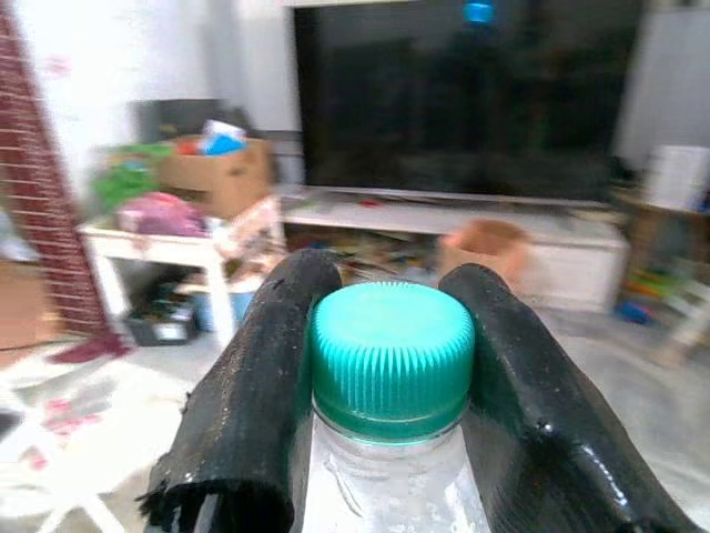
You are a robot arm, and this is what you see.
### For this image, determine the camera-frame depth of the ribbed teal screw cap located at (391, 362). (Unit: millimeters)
67

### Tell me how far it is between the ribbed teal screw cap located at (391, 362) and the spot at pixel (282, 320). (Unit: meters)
0.018

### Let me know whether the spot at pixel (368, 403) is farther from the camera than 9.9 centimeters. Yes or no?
no

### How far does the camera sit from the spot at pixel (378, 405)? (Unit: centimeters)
7.0

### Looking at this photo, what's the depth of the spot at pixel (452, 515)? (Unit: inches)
3.2

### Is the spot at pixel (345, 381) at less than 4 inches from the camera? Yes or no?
yes

